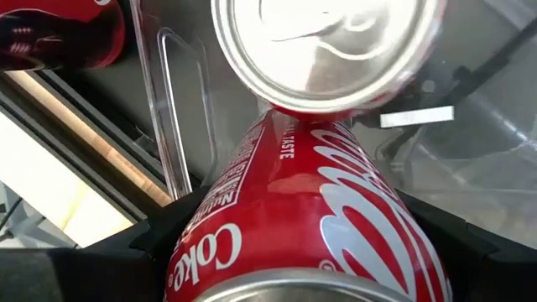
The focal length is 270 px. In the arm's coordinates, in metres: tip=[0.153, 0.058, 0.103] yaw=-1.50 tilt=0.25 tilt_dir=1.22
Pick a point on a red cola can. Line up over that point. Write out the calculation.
Red cola can: at (293, 226)
Spot straight below the gripper: (315, 146)
Offset right in the picture ≈ 0.006 m (measured parallel to the ground, though from here the point appears left of the landing spot)
Offset up in the picture ≈ 0.019 m (measured parallel to the ground, though from here the point appears below the landing spot)
Picture right, in the arm's axes = (cos(yaw), sin(yaw)) = (cos(-1.50), sin(-1.50)) = (0.071, -0.997)
Picture up, in the arm's axes = (-sin(yaw), cos(yaw)) = (0.997, 0.071)
Move = offset right · picture right + offset up · picture up = 0.006 · (0.071, -0.997) + 0.019 · (0.997, 0.071) = (0.019, -0.005) m
New position = tip + move = (0.153, 0.058) + (0.019, -0.005) = (0.172, 0.053) m
Length of the move = √(0.019² + (-0.005)²) = 0.01965 m
Lined up before the move (within 0.02 m)? 0.01965 < 0.02, so yes
